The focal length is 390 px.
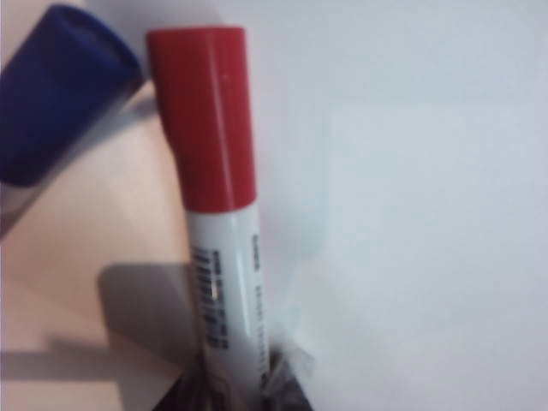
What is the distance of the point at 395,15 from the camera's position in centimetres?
7.2

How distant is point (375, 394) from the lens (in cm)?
10.8

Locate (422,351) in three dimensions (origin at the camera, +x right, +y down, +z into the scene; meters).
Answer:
(0.037, 0.038, 0.102)

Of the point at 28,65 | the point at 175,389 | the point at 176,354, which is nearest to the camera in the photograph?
the point at 28,65

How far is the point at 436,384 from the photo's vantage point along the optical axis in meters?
0.107

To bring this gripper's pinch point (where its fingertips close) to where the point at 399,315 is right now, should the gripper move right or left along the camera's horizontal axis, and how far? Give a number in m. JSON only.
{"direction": "right", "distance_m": 0.039}

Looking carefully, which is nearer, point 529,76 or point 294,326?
point 529,76

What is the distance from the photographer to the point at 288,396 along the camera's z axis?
0.080 metres

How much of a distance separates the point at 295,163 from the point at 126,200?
0.125ft

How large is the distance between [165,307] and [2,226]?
0.040 meters

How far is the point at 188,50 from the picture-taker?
0.063 metres

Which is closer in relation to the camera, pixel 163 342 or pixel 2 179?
pixel 2 179

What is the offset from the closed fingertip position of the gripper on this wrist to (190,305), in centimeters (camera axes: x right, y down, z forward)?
(-1.3, -1.2, 0.0)

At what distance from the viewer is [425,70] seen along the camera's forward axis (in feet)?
0.247

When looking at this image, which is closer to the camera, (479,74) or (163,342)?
(479,74)

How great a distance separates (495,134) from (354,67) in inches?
1.29

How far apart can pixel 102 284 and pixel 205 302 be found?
1.17 inches

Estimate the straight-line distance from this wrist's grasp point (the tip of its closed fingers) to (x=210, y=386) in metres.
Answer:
0.010

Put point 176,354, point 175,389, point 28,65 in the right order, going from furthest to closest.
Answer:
point 176,354, point 175,389, point 28,65

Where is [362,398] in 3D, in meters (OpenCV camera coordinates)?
(0.023, 0.054, 0.109)

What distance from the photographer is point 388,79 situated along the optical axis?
7.6 centimetres

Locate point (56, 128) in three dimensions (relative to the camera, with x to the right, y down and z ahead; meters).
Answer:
(-0.038, -0.013, 0.068)

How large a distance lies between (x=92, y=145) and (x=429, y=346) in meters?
0.094

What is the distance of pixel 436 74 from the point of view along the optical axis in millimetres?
76

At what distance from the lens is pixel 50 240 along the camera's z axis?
0.291ft

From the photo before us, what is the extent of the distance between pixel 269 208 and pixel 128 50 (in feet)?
0.135
